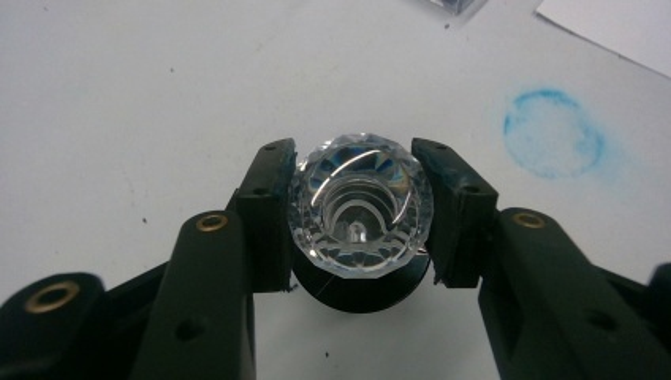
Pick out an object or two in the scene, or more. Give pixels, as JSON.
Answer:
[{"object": "blue ring", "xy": [554, 133]}]

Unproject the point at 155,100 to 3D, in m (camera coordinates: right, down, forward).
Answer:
(-0.106, -0.053, 0.202)

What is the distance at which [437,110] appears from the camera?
0.18 m

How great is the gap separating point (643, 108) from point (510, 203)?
8.4 centimetres

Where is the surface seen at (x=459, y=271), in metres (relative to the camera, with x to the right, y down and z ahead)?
(0.032, 0.021, 0.088)

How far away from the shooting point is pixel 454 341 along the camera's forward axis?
0.14m

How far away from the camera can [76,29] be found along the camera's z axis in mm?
230

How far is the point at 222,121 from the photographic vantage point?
19.1cm

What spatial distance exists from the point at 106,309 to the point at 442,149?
9.5 centimetres

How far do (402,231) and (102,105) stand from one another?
0.20 m

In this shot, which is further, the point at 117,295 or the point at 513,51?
the point at 513,51

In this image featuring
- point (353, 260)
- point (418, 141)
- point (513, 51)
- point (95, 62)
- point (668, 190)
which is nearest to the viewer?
point (353, 260)

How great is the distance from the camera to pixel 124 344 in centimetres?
6.4

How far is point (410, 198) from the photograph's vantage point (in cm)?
9.7

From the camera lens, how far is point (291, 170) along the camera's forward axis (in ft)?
0.33

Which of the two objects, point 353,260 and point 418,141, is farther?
point 418,141

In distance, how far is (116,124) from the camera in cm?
19.9

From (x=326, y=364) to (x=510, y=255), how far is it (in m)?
0.10
